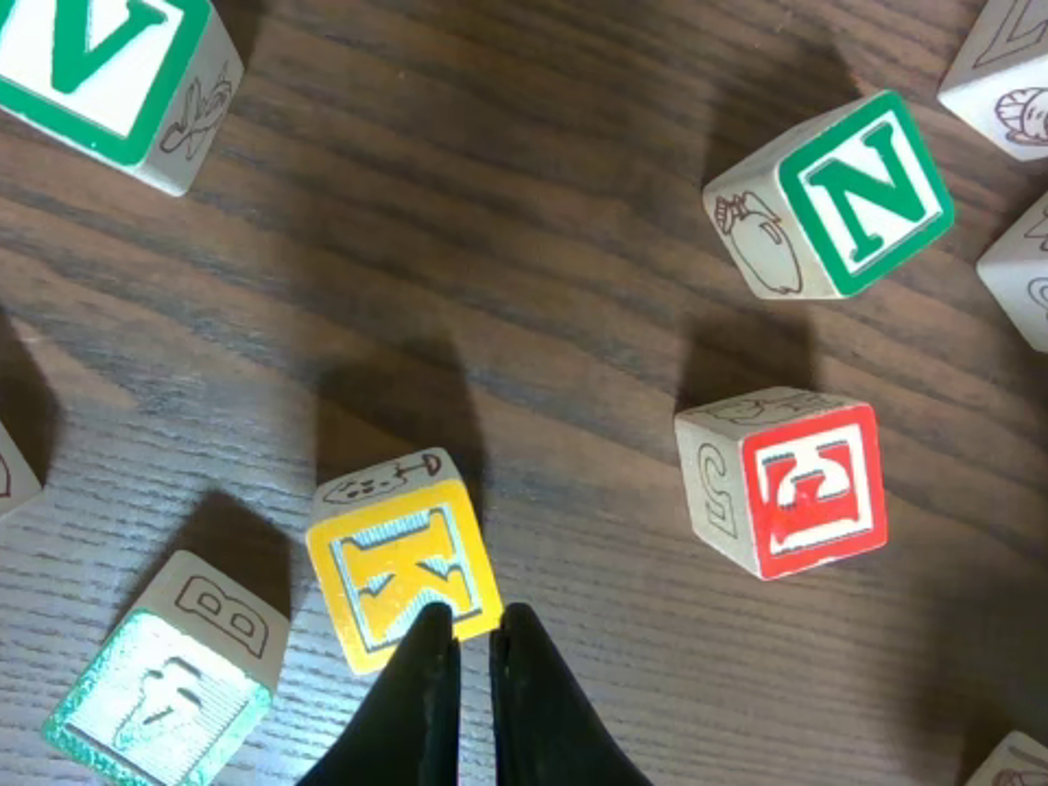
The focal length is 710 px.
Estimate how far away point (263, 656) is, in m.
0.135
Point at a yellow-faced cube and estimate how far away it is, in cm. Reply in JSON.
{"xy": [400, 570], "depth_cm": 12.8}
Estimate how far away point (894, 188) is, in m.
0.134
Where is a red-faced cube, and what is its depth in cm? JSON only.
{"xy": [793, 481], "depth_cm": 13.8}
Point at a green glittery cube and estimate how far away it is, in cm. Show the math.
Pixel: (171, 688)
Opposite edges: (110, 638), (245, 738)
Size in pixels = √((245 - 110)² + (738 - 638)²) = 168 px
Actual size ≈ 3.0 cm
Distance = focal length × actual size / size in pixels = 710 × 3.0 / 168 = 12.7 cm
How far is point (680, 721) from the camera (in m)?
0.174
